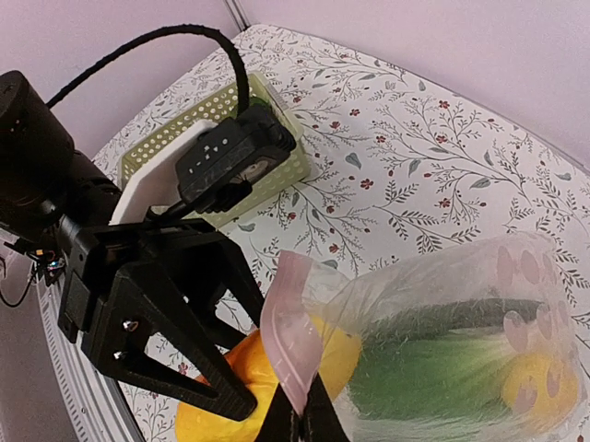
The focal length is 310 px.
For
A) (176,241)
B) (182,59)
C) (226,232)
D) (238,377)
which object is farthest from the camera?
(182,59)

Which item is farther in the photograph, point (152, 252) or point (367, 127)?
point (367, 127)

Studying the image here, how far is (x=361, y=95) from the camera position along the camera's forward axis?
1.632 feet

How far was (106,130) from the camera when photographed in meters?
0.730

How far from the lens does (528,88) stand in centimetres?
33.7

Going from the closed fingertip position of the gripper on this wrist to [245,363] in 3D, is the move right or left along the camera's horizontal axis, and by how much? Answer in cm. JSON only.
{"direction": "left", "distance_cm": 2.3}

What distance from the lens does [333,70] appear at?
552 mm

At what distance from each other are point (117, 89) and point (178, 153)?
76.5 cm

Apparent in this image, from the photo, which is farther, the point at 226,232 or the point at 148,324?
the point at 226,232

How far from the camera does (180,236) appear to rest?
15.8 centimetres

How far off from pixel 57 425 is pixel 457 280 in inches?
27.01

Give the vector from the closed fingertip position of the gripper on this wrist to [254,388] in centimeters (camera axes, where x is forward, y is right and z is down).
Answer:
(2.4, -1.9, 1.8)

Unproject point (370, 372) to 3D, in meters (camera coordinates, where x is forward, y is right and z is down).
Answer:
(0.275, 0.072, 0.149)

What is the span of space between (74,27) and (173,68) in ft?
1.015

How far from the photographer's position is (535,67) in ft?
0.996

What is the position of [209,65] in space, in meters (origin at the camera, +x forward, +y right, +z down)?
(0.716, -0.221, -0.391)

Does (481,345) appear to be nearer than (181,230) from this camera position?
No

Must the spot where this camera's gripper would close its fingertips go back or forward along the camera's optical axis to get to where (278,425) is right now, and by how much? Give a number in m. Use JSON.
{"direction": "back", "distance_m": 0.031}

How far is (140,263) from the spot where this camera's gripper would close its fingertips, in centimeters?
7.6

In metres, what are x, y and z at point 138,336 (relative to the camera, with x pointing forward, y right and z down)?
(0.122, -0.071, 0.053)

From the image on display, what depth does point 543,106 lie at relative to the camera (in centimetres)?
33.4

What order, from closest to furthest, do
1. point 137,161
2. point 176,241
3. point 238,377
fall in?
point 238,377
point 176,241
point 137,161

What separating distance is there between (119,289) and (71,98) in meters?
0.785

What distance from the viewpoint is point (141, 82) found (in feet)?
2.379

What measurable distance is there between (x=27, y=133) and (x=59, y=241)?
2.83 inches

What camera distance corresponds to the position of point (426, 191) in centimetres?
38.1

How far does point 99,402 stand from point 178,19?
88.2cm
